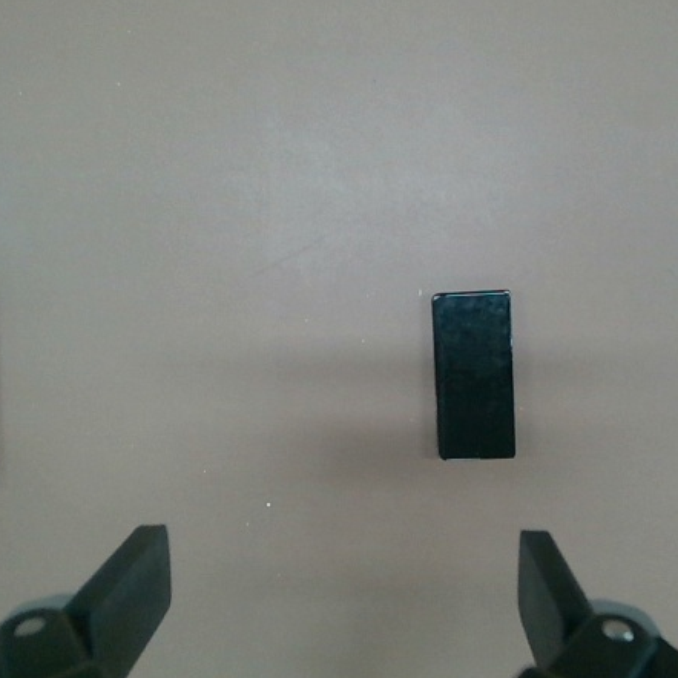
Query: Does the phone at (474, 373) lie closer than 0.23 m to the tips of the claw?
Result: no
